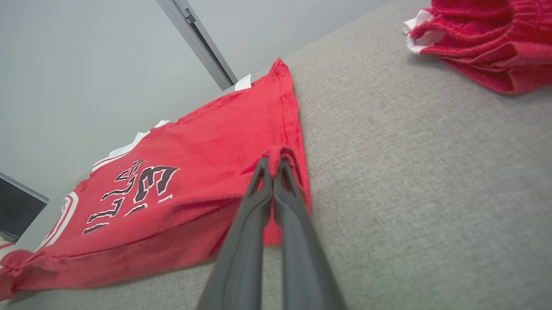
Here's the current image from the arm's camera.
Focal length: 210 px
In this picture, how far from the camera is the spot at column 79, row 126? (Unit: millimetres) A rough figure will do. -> 728 millimetres.
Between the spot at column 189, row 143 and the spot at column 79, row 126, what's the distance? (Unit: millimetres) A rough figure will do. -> 754 millimetres.
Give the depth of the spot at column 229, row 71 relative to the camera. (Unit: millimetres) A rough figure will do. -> 670 millimetres.
